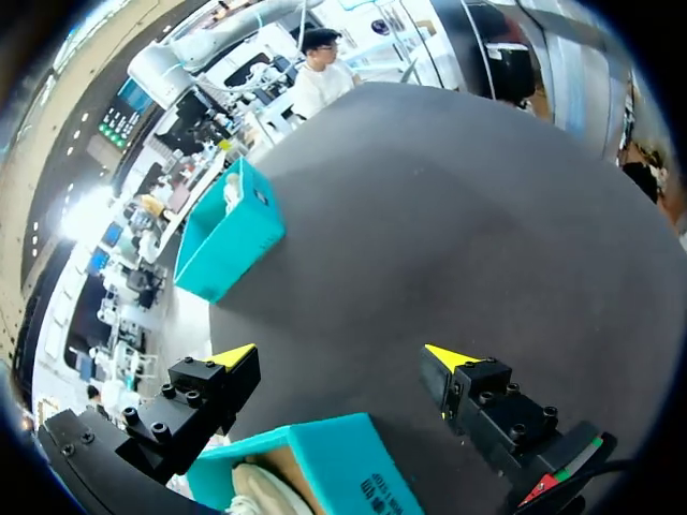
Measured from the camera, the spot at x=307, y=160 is six hundred fifty-eight millimetres away.
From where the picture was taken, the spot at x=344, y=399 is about two hundred seventy-three millimetres away.
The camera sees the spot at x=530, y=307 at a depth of one hundred ninety-nine millimetres.
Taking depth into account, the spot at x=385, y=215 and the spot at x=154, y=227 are five thousand six hundred seventy-two millimetres apart.
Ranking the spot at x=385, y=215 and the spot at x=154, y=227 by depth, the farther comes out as the spot at x=154, y=227.
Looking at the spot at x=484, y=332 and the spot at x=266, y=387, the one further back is the spot at x=266, y=387.
